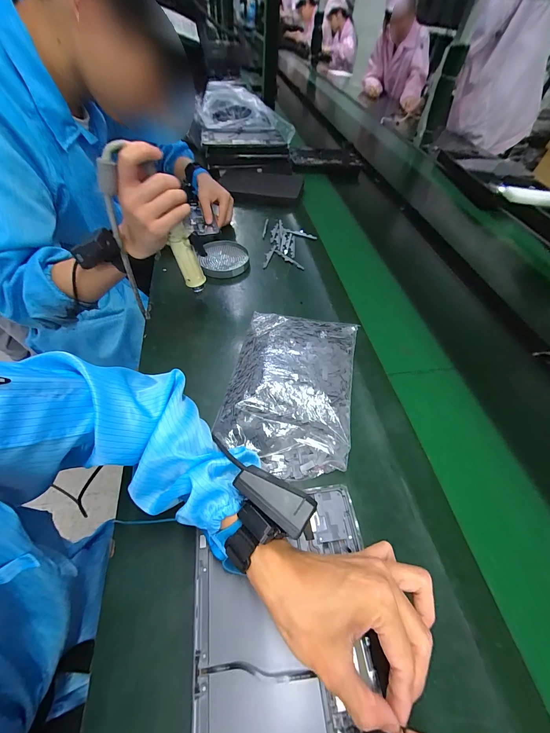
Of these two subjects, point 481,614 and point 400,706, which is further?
point 481,614

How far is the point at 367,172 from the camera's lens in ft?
3.50

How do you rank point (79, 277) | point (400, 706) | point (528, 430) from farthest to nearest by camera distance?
point (528, 430), point (79, 277), point (400, 706)

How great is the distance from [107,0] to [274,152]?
640 mm

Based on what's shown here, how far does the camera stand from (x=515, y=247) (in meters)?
0.97

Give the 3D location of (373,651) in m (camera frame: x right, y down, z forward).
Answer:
(0.087, 0.250, 0.254)

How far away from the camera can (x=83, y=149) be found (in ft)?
1.74

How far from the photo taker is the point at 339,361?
17.59 inches

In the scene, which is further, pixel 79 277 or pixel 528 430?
pixel 528 430

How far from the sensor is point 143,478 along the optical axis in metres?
0.27

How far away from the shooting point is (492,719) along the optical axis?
24.5 centimetres

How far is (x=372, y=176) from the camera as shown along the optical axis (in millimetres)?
1057

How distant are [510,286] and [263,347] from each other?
1043 millimetres

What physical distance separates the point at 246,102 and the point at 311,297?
87.1 centimetres

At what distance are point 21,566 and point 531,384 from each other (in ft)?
2.71

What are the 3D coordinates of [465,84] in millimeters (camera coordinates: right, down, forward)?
(1076, -1594, 1630)

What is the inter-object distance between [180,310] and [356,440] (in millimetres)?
392

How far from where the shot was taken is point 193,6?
1.459 feet

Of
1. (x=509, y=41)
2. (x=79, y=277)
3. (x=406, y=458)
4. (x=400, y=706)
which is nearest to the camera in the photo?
(x=400, y=706)

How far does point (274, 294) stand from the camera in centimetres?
59.9

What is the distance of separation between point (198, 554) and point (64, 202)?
591 millimetres

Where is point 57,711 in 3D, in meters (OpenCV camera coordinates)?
(-0.239, 0.378, 0.316)

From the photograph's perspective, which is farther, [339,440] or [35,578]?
[339,440]
